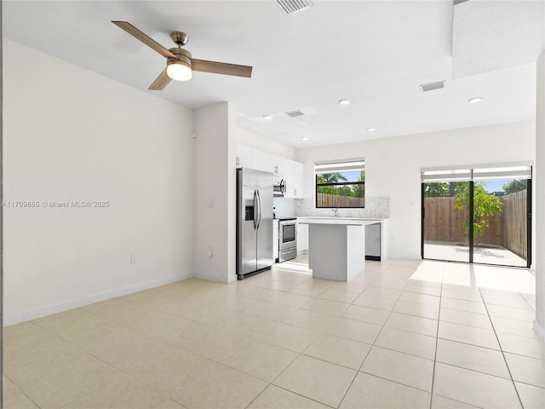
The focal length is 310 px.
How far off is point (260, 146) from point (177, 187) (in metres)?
2.39

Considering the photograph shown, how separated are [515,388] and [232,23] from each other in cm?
346

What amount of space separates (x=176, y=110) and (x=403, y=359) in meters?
4.25

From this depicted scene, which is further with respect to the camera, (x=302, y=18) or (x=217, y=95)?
(x=217, y=95)

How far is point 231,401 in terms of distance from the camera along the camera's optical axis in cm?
190

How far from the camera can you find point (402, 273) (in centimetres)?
507

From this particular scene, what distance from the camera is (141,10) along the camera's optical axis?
8.31ft

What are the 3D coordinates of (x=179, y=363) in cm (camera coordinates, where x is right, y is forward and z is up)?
(-70, 231, -119)

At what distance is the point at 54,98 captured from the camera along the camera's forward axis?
3266 mm

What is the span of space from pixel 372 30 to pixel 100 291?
4.03 meters

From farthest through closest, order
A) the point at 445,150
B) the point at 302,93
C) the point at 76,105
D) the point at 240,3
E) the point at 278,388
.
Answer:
the point at 445,150 > the point at 302,93 > the point at 76,105 > the point at 240,3 > the point at 278,388

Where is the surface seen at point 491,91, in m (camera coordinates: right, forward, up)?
(2.95, 4.15, 1.52)

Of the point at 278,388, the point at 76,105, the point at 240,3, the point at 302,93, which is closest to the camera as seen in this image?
the point at 278,388

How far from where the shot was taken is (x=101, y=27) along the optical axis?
2762mm

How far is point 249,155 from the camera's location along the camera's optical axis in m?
5.55

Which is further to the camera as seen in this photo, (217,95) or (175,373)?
(217,95)

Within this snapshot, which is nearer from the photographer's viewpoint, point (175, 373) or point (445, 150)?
point (175, 373)

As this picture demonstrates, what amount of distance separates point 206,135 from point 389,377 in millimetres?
3954

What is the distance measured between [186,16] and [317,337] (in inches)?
117

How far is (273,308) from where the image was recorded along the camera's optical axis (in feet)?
11.3

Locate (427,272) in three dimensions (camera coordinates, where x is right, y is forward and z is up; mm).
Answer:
(2622, 5207, -1142)

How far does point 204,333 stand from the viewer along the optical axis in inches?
110

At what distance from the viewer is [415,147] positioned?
6383mm
